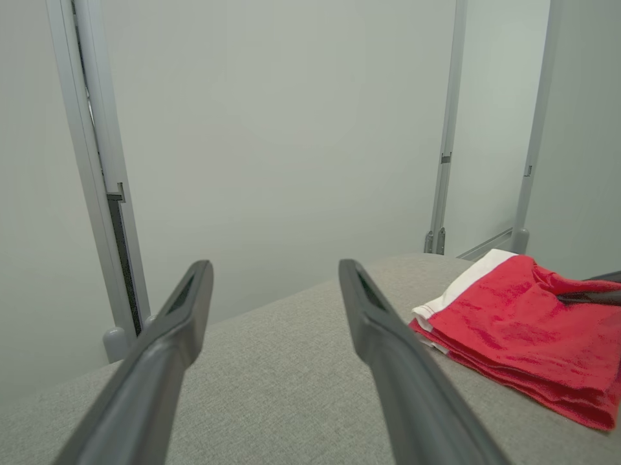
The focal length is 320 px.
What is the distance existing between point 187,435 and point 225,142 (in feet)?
1.714

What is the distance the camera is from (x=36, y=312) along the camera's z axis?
0.455m

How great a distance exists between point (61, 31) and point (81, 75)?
58 millimetres

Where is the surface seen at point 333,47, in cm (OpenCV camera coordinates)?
(5.1, -41.7, 73.4)

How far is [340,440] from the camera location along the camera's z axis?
201 millimetres

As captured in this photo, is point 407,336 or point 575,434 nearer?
point 407,336

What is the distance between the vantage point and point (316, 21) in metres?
0.690

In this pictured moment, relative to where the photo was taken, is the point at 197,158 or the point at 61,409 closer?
the point at 61,409

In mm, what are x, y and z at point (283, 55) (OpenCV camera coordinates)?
(-56, -361, 655)

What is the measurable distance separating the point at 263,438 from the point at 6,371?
0.516 metres

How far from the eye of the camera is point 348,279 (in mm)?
96

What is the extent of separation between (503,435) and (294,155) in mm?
623

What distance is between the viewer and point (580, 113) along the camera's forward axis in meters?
0.937

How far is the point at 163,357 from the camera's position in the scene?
6.2 centimetres

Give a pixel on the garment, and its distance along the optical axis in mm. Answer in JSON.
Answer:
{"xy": [521, 336], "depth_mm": 270}

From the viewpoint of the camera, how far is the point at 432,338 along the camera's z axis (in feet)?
0.963

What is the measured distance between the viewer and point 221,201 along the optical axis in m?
0.633

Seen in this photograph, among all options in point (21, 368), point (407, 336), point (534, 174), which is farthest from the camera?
point (534, 174)
